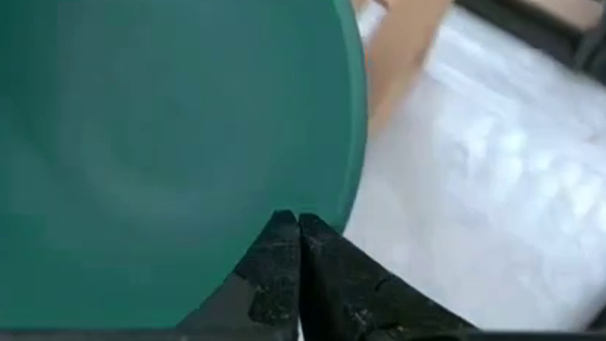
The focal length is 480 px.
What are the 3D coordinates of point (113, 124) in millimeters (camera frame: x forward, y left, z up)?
(169, 70, 17)

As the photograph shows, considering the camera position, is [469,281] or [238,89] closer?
[238,89]

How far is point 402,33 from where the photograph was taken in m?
0.21

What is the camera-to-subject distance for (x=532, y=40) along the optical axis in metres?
0.35

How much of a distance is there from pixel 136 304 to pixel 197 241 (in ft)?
0.09

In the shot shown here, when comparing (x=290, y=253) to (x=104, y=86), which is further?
(x=104, y=86)

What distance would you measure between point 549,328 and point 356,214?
6.15 inches

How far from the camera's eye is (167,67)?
6.40 inches

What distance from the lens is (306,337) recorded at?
9.3 centimetres

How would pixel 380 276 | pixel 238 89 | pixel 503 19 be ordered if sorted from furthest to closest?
pixel 503 19, pixel 238 89, pixel 380 276

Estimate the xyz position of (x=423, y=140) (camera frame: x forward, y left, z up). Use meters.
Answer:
(0.369, -0.088, 0.022)

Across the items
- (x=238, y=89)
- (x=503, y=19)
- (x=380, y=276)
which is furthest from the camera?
(x=503, y=19)

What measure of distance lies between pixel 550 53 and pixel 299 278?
1.102ft

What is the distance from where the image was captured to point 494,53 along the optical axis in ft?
1.17

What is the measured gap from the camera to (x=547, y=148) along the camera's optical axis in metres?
0.36

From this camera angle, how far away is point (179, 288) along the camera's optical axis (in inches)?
6.15

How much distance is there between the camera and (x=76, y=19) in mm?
156

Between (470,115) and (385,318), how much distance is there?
324 mm

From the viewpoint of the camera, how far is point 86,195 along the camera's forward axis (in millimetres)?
169

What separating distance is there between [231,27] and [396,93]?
9.8 centimetres

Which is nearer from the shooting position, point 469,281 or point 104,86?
point 104,86

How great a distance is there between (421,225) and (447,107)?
0.295 feet

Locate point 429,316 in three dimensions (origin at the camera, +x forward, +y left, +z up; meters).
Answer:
(0.064, -0.016, -0.019)
